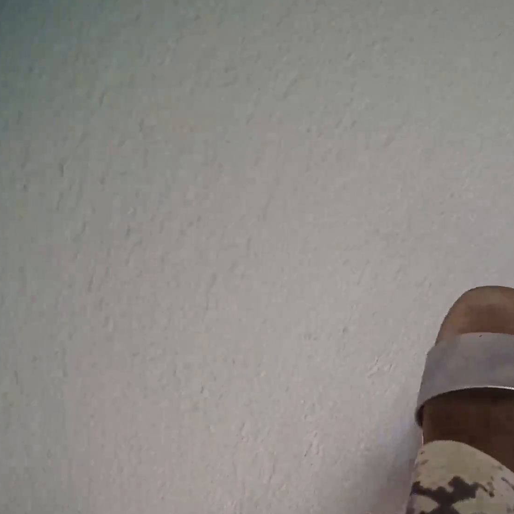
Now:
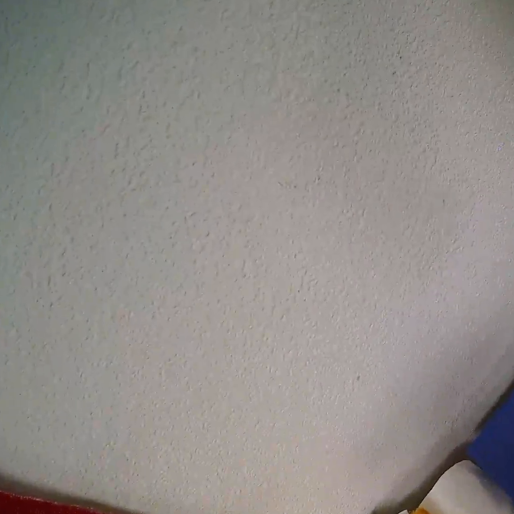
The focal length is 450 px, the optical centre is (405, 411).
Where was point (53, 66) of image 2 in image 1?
[13, 155]
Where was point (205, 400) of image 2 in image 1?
out of view
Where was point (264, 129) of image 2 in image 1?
[285, 268]
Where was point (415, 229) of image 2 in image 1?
hidden
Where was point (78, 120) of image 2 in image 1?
[40, 234]
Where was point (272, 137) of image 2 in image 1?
[294, 279]
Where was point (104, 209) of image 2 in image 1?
[67, 354]
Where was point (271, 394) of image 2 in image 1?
out of view
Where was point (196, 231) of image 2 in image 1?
[186, 387]
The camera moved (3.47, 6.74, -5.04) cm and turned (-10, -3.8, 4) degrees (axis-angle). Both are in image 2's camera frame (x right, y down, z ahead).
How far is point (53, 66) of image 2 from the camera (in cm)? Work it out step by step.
Same point in image 1: (13, 155)
Lens distortion: too large to triangulate
Depth by eye ≈ 17.9 cm
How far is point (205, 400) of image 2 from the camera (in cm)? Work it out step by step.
Same point in image 1: out of view, so can't triangulate
Depth by eye ≈ 31.5 cm
